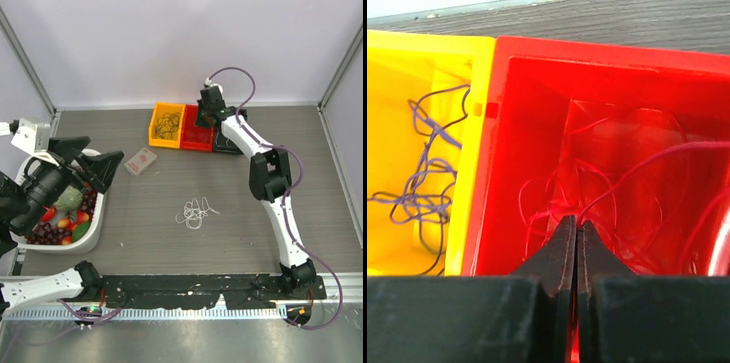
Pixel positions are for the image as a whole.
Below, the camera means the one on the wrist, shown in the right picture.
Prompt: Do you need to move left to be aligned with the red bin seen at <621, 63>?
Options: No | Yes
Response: No

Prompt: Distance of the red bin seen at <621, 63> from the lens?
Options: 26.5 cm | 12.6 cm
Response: 12.6 cm

